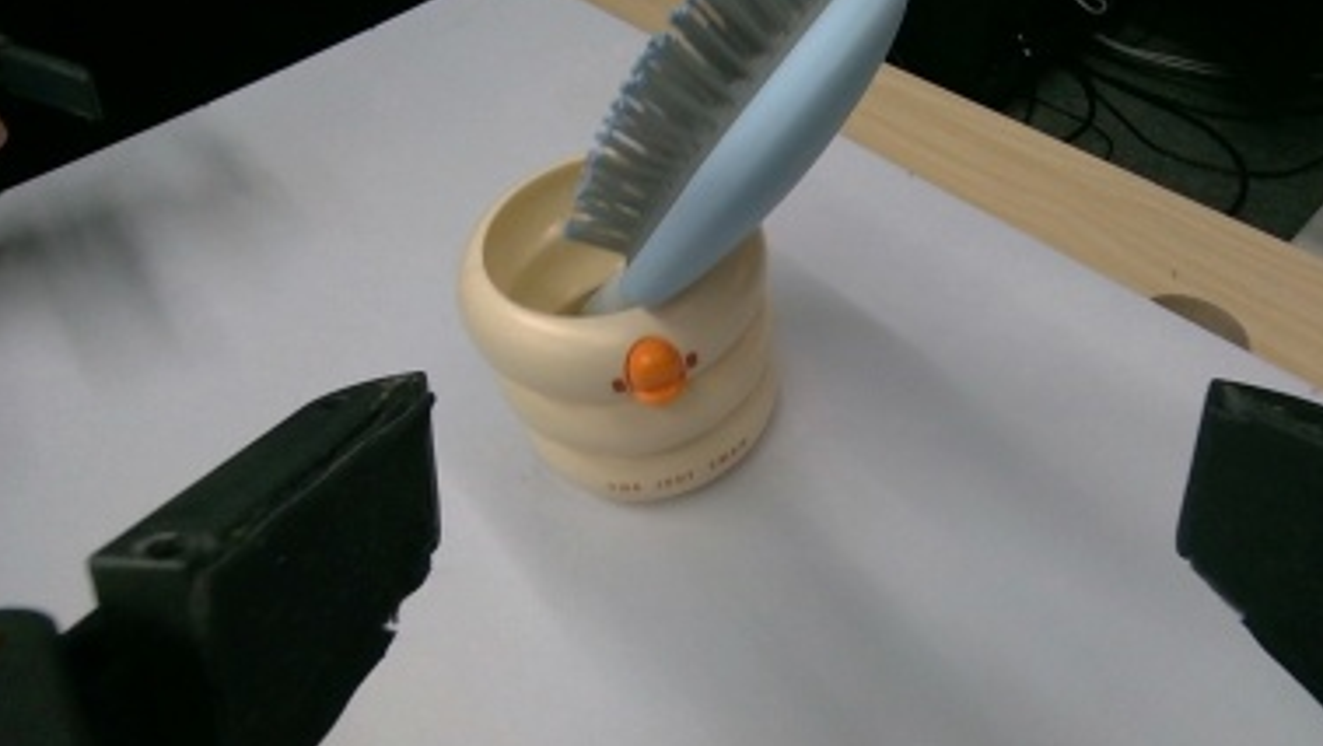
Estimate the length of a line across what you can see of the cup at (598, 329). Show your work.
Real span ≈ 12.0 cm
Opposite edges: (463, 274), (774, 402)
Span in pixels = √((774 − 463)² + (402 − 274)²) = 336 px
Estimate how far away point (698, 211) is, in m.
0.158
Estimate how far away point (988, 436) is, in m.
0.293
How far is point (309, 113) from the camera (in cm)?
49.4
